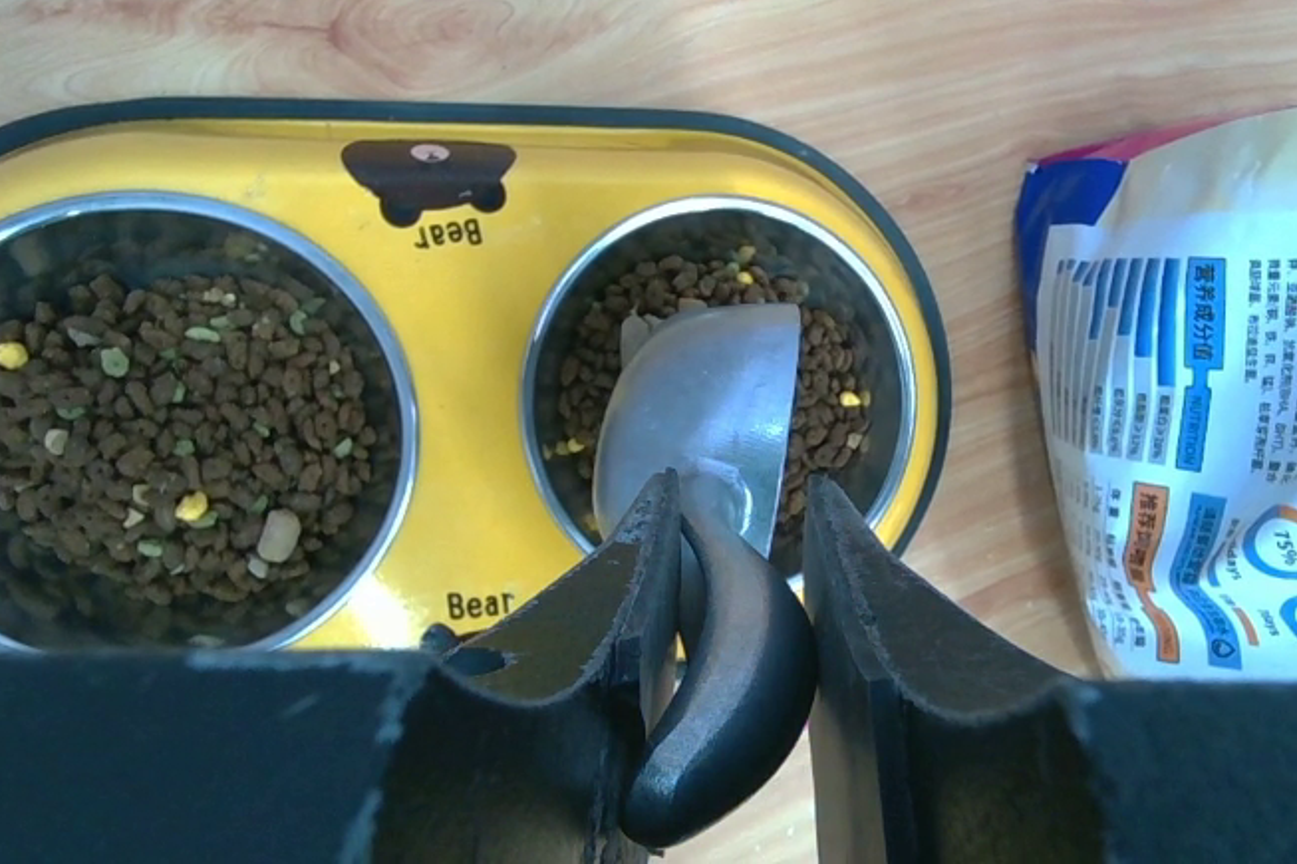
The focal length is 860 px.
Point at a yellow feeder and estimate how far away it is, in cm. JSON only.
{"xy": [451, 213], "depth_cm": 26.4}
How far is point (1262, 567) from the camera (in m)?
0.246
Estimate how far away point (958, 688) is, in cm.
6.8
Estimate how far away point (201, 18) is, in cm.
28.1
